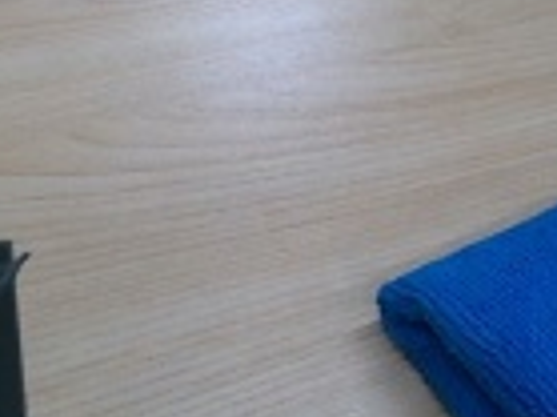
Q1. Okay, the surface at (434, 10) versus the surface at (282, 366): which one's closer to the camera?
A1. the surface at (282, 366)

Q2. Which sits further from the lens, the surface at (282, 142) or the surface at (338, 366)?
A2. the surface at (282, 142)

Q3. Depth-wise, the surface at (418, 242) or the surface at (254, 414): which comes first?
A3. the surface at (254, 414)

Q4. the depth at the surface at (302, 58)?
A4. 250mm

Q5. Checking: how far is the surface at (338, 366) from the surface at (254, 414)?
A5. 22mm

